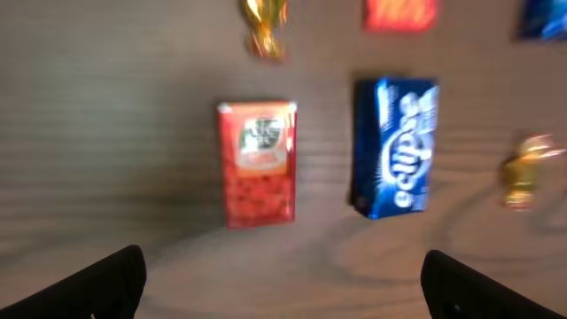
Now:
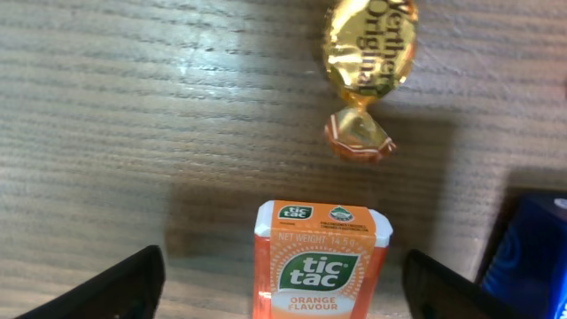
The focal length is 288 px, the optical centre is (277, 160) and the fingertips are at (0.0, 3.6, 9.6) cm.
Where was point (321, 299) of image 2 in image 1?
[267, 155]
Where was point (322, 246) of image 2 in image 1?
[260, 114]
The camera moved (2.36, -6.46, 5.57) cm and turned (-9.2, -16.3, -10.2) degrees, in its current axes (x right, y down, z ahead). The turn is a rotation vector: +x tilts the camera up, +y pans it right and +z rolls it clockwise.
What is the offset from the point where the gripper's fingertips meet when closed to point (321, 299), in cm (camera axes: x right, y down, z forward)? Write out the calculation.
In image 1: (267, 155)
Lens distortion: small
Without the rotation = (267, 155) rotated by (9.2, 16.3, 10.2) degrees = (356, 113)
Shift in y = 113 − 299 = -186 px
Pixels from centre = 113 − 160 = -47 px
Depth = (focal length × move down − pixels from centre × move ahead) ÷ shift = (288 × (-6.46) − (-47) × 5.57) ÷ (-186) = (-1860.48 − (-261.79)) ÷ (-186) = -1598.69 ÷ (-186) = 8.6 cm
Right of the camera = (x − centre x) × depth ÷ focal length = (321 − 277) × 8.6 ÷ 288 = 1.3 cm
Down from the camera = (y − centre y) × depth ÷ focal length = (299 − 160) × 8.6 ÷ 288 = 4.2 cm
From the fingertips = (right, down, depth) − fingertips = (1.3, 4.2, 8.6) − (0.0, 3.6, 9.6) = (1.3, 0.6, -1.0) cm
Between the fingers? yes
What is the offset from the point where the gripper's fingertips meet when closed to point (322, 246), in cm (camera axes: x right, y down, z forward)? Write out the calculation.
In image 1: (260, 114)
Lens distortion: small
Without the rotation = (260, 114) rotated by (9.2, 16.3, 10.2) degrees = (357, 68)
Shift in y = 68 − 246 = -178 px
Pixels from centre = 68 − 160 = -92 px
Depth = (focal length × move down − pixels from centre × move ahead) ÷ shift = (288 × (-6.46) − (-92) × 5.57) ÷ (-178) = (-1860.48 − (-512.44)) ÷ (-178) = -1348.04 ÷ (-178) = 7.6 cm
Right of the camera = (x − centre x) × depth ÷ focal length = (322 − 277) × 7.6 ÷ 288 = 1.2 cm
Down from the camera = (y − centre y) × depth ÷ focal length = (246 − 160) × 7.6 ÷ 288 = 2.3 cm
From the fingertips = (right, down, depth) − fingertips = (1.2, 2.3, 7.6) − (0.0, 3.6, 9.6) = (1.2, -1.3, -2.0) cm
Between the fingers? no
